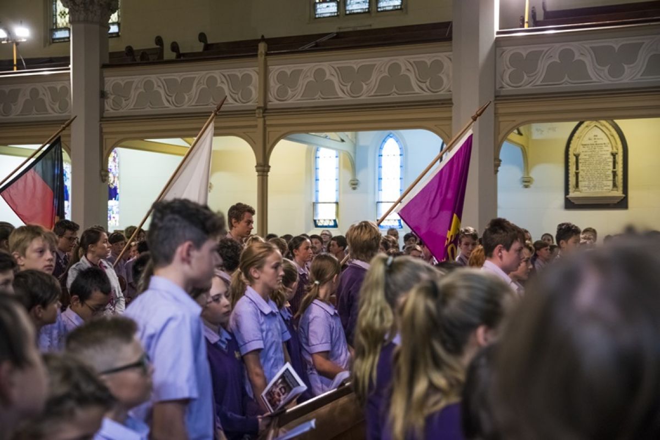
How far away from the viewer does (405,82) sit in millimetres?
13109

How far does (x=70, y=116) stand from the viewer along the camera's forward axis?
15.6 meters

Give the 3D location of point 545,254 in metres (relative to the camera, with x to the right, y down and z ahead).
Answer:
(2.55, 0.41, 9.55)

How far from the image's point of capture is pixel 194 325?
8.88ft

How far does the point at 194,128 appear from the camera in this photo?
14.7m

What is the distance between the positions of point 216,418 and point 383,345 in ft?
4.08

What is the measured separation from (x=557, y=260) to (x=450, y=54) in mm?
12130

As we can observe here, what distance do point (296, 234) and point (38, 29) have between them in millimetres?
9558

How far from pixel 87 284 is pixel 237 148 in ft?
54.6

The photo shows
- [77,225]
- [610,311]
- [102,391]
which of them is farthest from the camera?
[77,225]

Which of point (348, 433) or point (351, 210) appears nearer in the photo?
point (348, 433)

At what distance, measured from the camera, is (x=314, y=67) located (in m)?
13.8

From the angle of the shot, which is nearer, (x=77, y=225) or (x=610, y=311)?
(x=610, y=311)

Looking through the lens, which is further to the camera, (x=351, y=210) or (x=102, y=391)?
(x=351, y=210)

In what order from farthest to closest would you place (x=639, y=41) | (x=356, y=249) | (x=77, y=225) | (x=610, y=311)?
(x=639, y=41)
(x=77, y=225)
(x=356, y=249)
(x=610, y=311)

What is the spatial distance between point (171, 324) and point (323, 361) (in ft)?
8.97

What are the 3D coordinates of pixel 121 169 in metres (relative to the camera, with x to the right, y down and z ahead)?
(-5.71, -1.38, 22.08)

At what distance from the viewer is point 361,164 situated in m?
19.8

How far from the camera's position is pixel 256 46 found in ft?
57.4

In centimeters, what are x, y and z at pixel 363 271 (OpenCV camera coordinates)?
(23, 36, 563)

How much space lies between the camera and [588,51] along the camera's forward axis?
12031 mm

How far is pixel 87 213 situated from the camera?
15.1 m

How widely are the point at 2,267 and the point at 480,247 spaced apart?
13.1 ft
